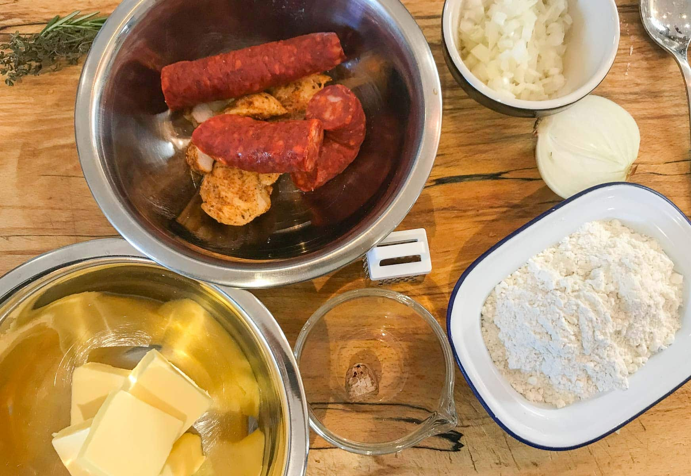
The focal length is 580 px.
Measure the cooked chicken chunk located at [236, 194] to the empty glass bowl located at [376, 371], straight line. 16.1 centimetres
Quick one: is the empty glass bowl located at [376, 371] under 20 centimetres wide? Yep
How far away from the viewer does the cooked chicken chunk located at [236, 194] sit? 38.9 centimetres
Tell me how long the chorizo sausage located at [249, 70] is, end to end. 11.9 centimetres
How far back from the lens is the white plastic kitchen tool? 40.7 centimetres
